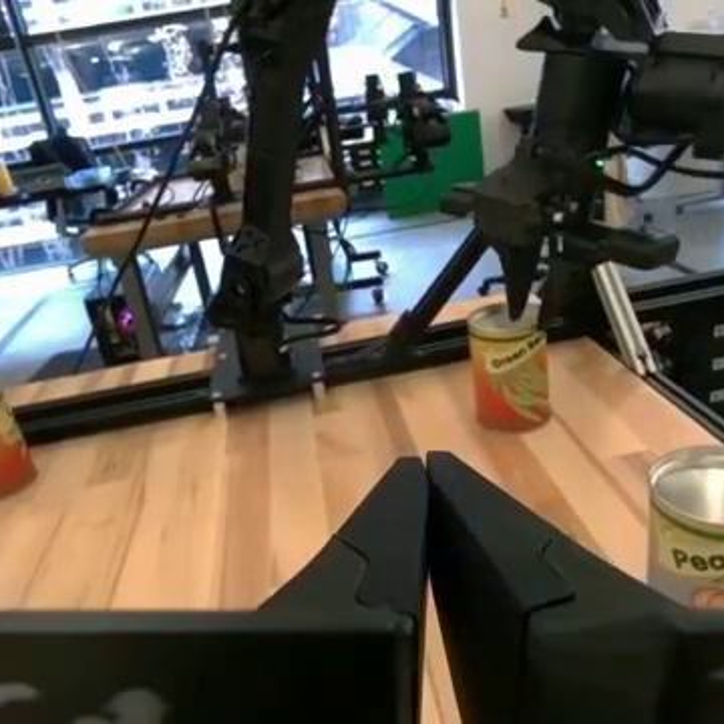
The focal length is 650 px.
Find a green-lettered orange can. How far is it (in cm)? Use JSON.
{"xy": [511, 379], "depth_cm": 55.5}
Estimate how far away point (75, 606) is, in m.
0.459
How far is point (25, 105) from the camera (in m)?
3.888
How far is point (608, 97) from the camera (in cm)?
44.3
